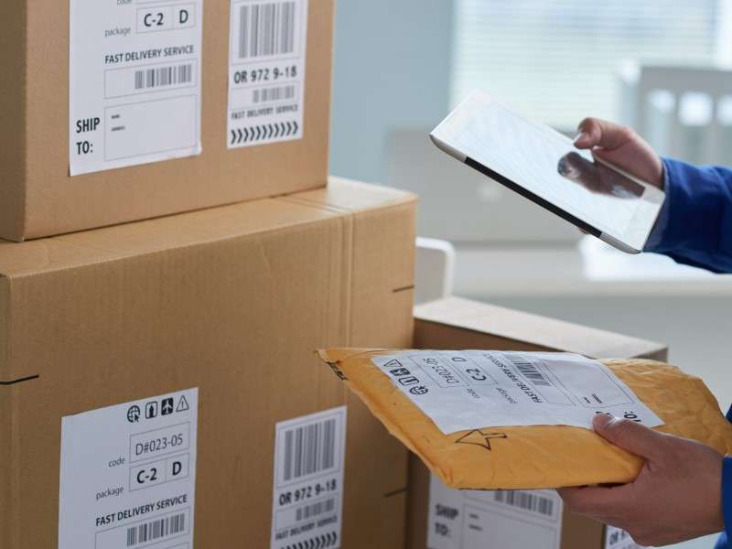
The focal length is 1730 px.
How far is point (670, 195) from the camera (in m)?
1.611
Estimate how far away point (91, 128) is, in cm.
128.4
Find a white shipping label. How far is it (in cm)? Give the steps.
Position in the image: (511, 389)
Endpoints: (373, 361), (662, 422)
Size in pixels = √((662 - 373)² + (422 - 361)²) = 295 px
Actual size ≈ 21.3 cm
Distance = focal length × actual size / size in pixels = 1730 × 21.3 / 295 = 124.9 cm
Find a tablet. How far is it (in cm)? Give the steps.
Position in the image: (551, 172)
Endpoints: (448, 117), (651, 227)
Size in pixels = √((651 - 448)² + (227 - 117)²) = 231 px
Actual size ≈ 18.4 cm
Distance = focal length × actual size / size in pixels = 1730 × 18.4 / 231 = 137.8 cm
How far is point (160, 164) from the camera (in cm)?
134.7
